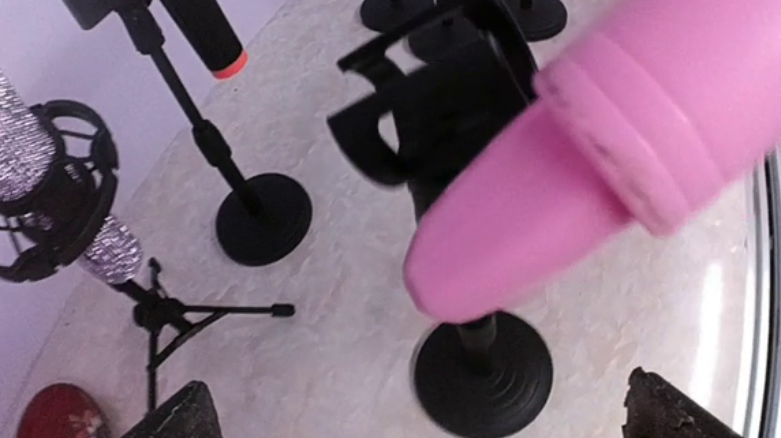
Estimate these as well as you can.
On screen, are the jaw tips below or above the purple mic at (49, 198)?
The jaw tips appear below the purple mic at (49, 198) in the 2D image.
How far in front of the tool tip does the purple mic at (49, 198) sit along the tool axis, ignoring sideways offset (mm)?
Still 87 mm.
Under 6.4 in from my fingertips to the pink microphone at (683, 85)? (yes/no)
yes
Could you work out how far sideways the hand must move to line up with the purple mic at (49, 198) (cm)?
16 cm left, roughly.
